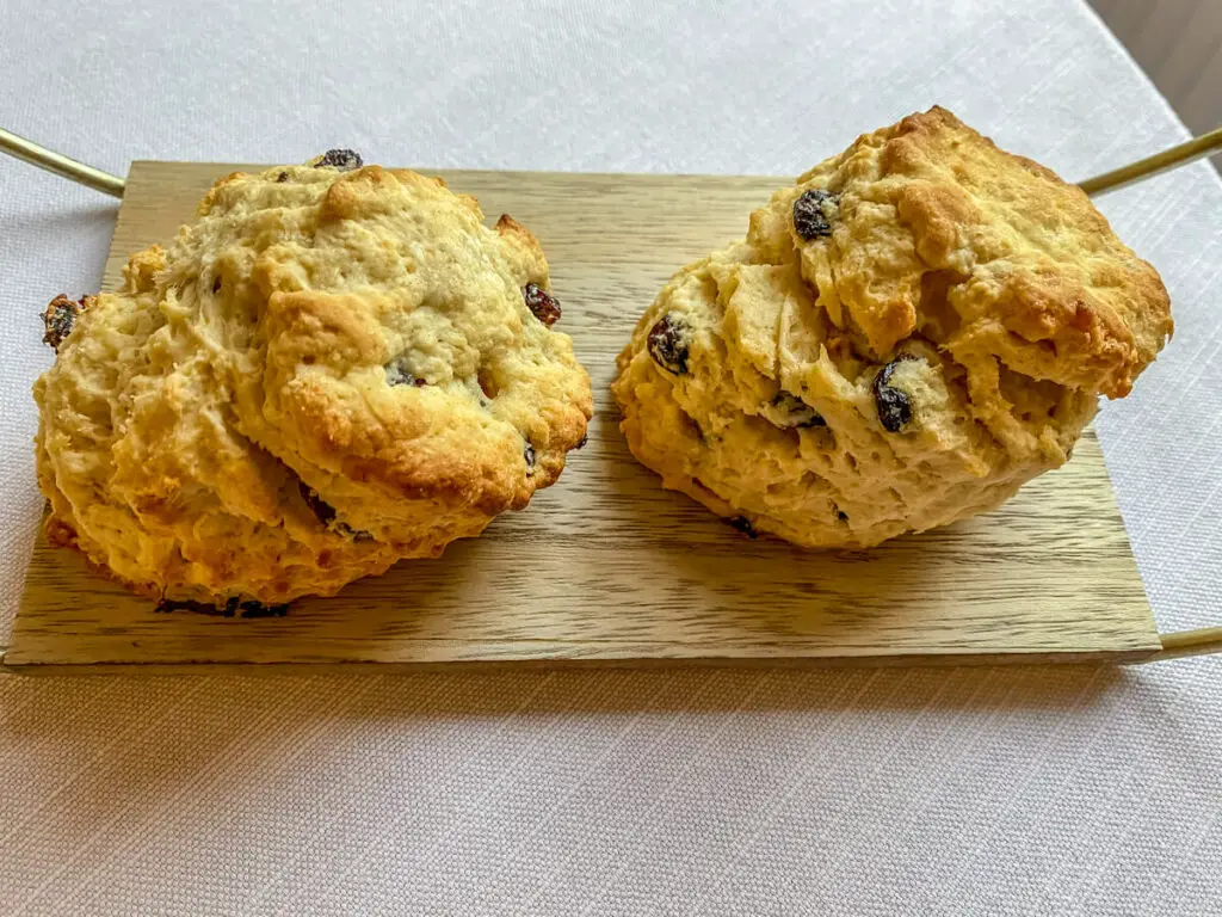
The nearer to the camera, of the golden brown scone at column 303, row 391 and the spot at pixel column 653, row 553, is the golden brown scone at column 303, row 391.
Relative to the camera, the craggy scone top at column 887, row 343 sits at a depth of 9 inches.
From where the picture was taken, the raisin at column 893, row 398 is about 8 inches away.
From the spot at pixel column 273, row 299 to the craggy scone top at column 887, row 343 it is 4 inches.
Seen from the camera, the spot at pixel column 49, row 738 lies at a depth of 9 inches.
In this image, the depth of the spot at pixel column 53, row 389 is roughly 9 inches.
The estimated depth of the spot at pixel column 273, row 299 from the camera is 8 inches.
